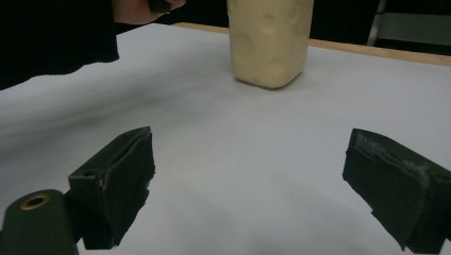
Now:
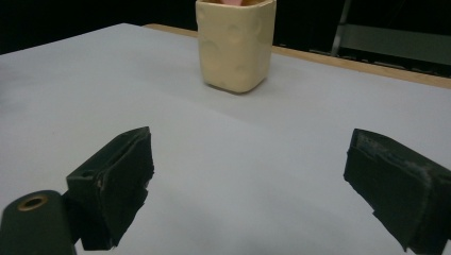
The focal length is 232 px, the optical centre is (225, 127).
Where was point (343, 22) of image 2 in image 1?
[380, 11]
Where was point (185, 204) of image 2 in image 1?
[220, 208]
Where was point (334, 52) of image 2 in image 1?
[370, 44]
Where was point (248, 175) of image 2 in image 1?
[288, 178]
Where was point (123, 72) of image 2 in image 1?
[154, 71]
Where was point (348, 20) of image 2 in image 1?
[386, 9]
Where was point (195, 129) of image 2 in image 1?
[227, 127]
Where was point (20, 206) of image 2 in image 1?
on the gripper
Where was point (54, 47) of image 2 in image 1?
hidden
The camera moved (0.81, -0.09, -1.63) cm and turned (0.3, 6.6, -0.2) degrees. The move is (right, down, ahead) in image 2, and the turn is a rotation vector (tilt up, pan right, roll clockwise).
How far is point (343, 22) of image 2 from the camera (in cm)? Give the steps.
Match in image 1: (380, 11)
Lens distortion: small
Corrected for the turn = (380, 11) rotated by (-0.3, -6.6, 0.2) degrees = (344, 21)
Disparity in x = 344 - 343 = 1 px, too small to triangulate
Estimated depth ≈ 145.8 cm
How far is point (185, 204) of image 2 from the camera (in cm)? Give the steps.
Match in image 1: (220, 208)
Lens distortion: small
Corrected for the turn = (220, 208) rotated by (-0.3, -6.6, 0.2) degrees = (193, 210)
Disparity in x = 193 - 185 = 8 px, too small to triangulate
Estimated depth ≈ 18.4 cm
